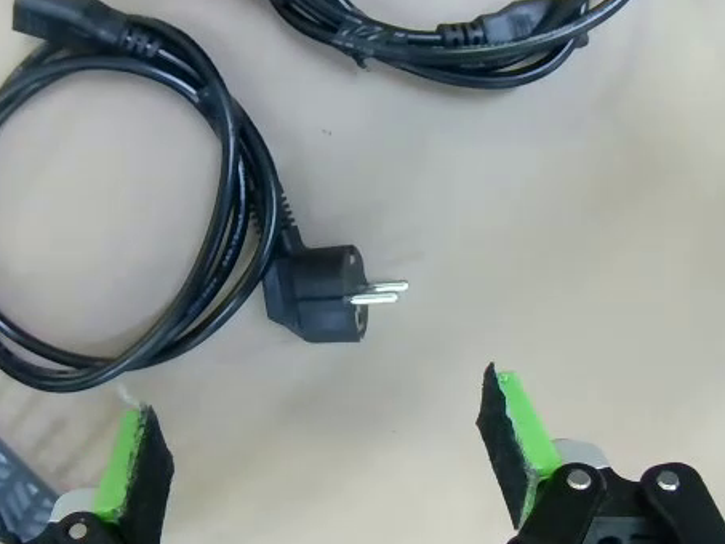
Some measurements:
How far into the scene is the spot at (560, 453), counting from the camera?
Roughly 0.109 m.

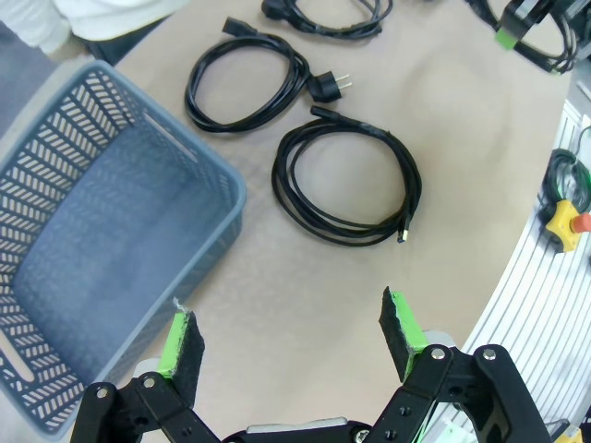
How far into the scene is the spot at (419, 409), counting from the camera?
Roughly 0.073 m.

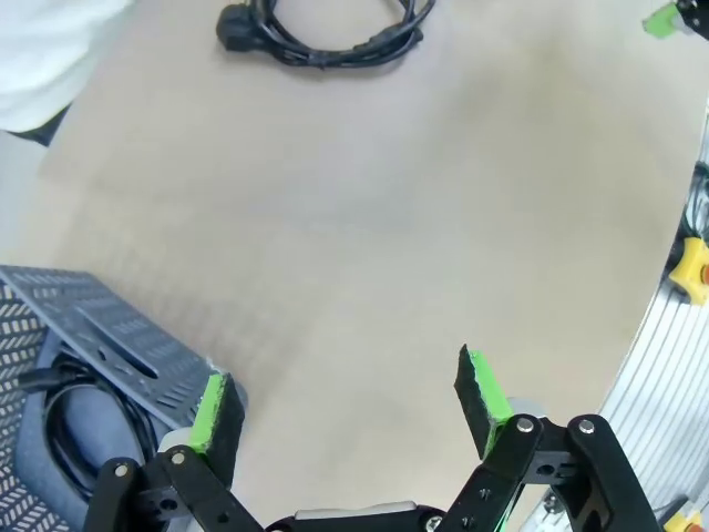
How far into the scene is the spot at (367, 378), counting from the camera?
Roughly 0.321 m.

